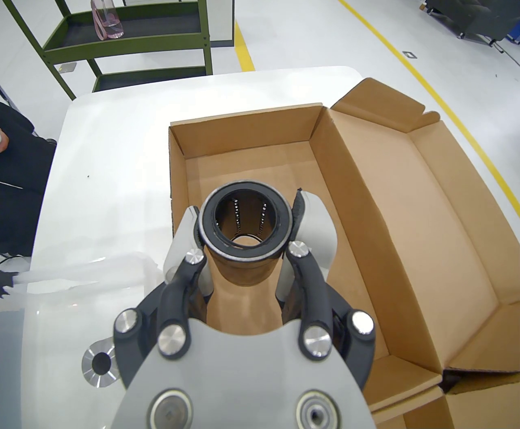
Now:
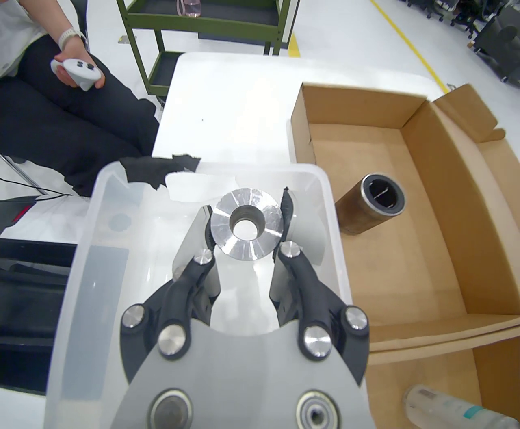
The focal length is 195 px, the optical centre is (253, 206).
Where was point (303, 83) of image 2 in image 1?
[171, 124]
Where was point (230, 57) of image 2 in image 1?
[123, 91]
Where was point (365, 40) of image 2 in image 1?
[314, 22]
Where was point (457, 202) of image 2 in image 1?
[362, 227]
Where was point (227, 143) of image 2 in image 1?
[112, 199]
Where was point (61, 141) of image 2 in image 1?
out of view
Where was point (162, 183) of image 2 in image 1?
[3, 289]
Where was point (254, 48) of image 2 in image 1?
[199, 52]
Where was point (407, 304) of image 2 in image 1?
hidden
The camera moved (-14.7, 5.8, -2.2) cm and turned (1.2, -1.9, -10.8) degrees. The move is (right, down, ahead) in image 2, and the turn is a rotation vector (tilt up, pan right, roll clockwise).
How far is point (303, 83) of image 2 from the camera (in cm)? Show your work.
Match in image 1: (171, 124)
Lens distortion: small
Corrected for the turn = (171, 124) rotated by (-1.2, 1.9, 10.8) degrees = (195, 117)
Shift in x = 195 - 303 = -108 px
Pixels from centre = 195 - 253 = -58 px
Depth = (focal length * move right - pixels from centre * move ahead) / shift = (195 * (-14.7) - (-58) * (-2.2)) / (-108) = (-2866.5 - 127.6) / (-108) = -2994.1 / (-108) = 27.7 cm
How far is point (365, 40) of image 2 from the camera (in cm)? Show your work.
Match in image 1: (314, 22)
Lens distortion: too large to triangulate
Estimated depth ~ 170.5 cm
